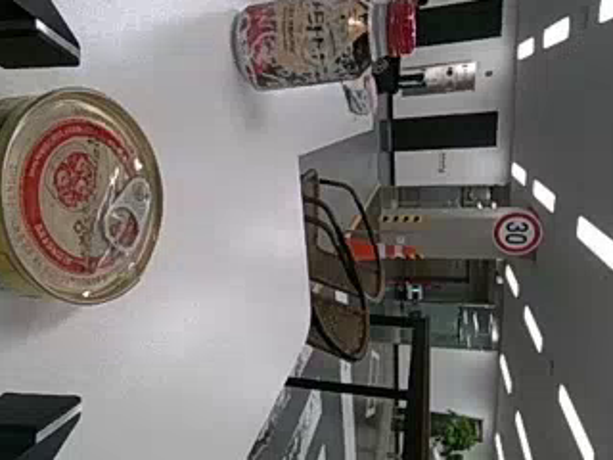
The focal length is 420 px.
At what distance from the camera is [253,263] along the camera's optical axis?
1.179 ft

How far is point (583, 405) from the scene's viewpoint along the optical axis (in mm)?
4481

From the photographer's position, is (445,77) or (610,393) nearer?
(610,393)

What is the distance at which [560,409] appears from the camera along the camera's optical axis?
5.061 metres

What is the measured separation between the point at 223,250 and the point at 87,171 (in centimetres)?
16.3

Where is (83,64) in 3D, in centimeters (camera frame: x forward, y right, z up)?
(17.6, -9.8, 7.3)

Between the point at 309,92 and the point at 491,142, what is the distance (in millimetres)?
7885

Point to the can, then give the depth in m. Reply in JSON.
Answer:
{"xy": [58, 196], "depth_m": 0.134}

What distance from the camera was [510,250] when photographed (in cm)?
409.1

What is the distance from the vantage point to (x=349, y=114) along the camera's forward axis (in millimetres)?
1341

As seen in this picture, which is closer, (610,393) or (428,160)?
(610,393)

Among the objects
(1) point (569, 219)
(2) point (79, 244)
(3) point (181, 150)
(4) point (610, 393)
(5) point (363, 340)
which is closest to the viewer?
(2) point (79, 244)

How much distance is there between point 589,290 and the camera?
14.404ft

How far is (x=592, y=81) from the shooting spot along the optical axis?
435.0 centimetres

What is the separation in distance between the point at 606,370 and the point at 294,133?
4.741 meters

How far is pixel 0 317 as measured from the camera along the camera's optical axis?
0.464 feet

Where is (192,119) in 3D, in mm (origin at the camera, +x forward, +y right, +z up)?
(263, -73, 71)

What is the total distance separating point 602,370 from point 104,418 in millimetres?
5032
